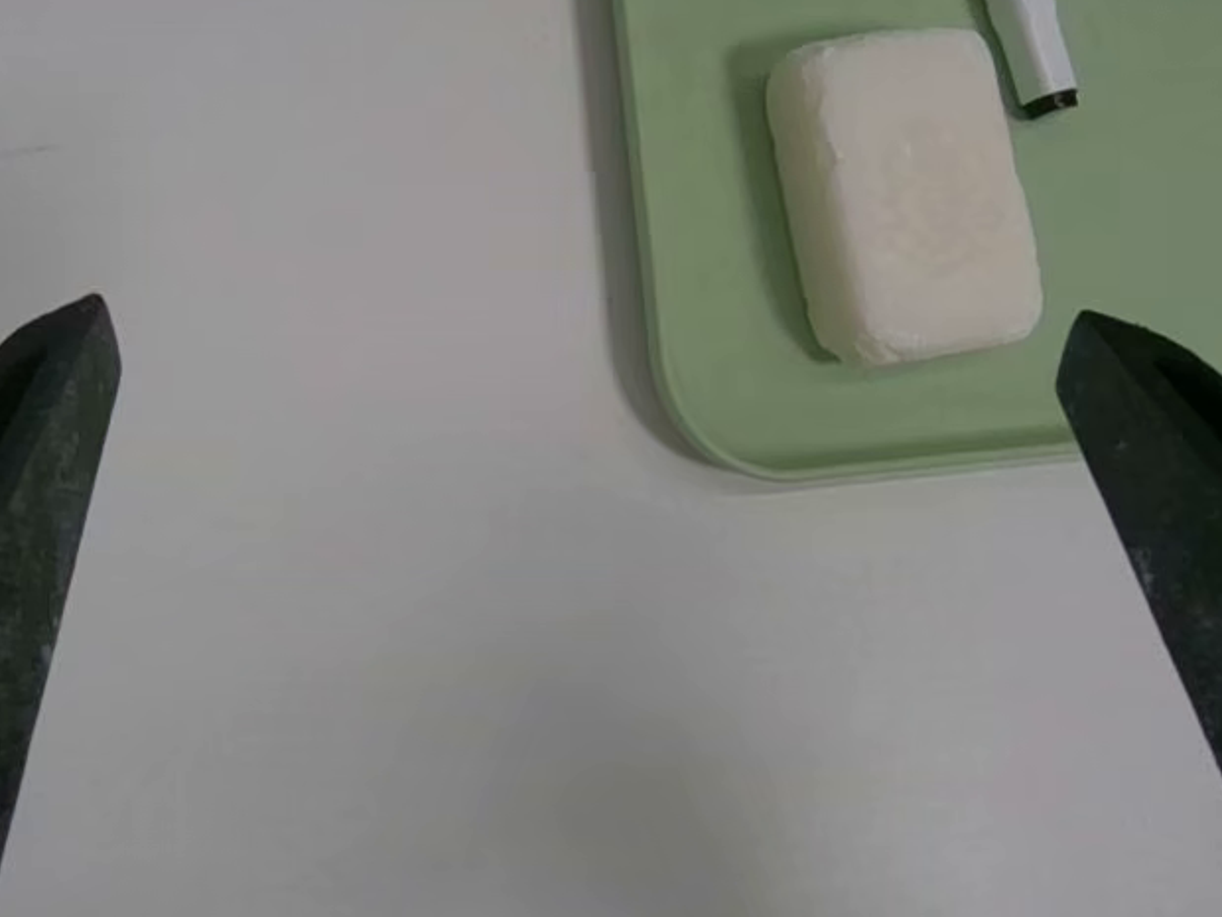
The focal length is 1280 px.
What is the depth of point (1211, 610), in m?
0.099
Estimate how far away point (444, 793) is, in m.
0.304
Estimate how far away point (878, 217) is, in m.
0.321
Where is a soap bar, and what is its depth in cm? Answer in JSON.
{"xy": [887, 113], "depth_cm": 32.6}
